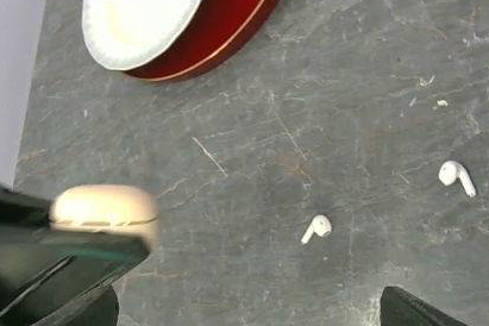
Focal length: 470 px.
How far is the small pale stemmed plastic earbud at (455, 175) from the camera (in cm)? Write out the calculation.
Actual size ≈ 2.5 cm
Edge pixels: (440, 168), (472, 184)
Apparent size = √((472 − 440)² + (184 − 168)²) = 36 px
Depth = focal length × actual size ÷ apparent size = 470 × 2.5 ÷ 36 = 32.6 cm
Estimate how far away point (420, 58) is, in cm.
37.8
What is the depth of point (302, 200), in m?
0.420
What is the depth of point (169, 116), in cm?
52.8
